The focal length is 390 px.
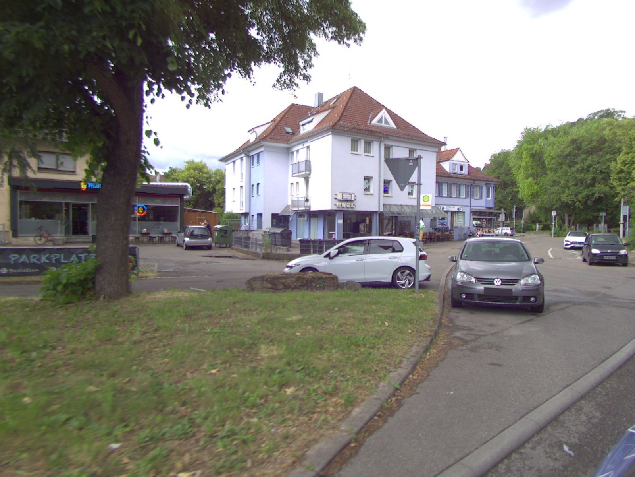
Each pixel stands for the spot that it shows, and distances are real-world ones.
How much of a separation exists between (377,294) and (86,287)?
5.76 m

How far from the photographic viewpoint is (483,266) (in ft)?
25.5

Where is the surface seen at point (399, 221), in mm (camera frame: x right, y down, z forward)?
(10073, -2062, 48348)

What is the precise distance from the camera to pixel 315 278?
30.4 feet

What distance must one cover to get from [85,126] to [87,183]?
1088mm

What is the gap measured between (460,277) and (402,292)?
125 centimetres

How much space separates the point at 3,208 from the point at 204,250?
1329cm

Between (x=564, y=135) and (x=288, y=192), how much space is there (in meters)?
61.4

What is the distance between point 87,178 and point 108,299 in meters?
2.51

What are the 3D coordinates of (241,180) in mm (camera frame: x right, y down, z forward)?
(-7846, -5764, 40789)

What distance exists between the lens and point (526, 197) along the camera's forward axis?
7723 centimetres

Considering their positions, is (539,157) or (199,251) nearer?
(199,251)

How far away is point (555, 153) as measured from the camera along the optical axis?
7266 cm

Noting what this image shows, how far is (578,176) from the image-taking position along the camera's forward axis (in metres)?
57.9

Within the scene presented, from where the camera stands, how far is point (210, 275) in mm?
13454

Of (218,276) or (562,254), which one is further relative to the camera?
(562,254)

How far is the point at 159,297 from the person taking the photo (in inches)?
310

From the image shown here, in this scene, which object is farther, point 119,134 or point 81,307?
point 119,134

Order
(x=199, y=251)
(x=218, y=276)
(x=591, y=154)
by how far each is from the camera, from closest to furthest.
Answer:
(x=218, y=276) < (x=199, y=251) < (x=591, y=154)

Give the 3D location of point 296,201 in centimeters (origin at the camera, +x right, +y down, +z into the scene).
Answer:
(-182, -310, 3456)

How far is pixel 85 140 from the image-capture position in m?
8.57

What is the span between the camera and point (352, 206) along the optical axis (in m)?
30.6

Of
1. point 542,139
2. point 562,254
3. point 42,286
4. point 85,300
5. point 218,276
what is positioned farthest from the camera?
point 542,139
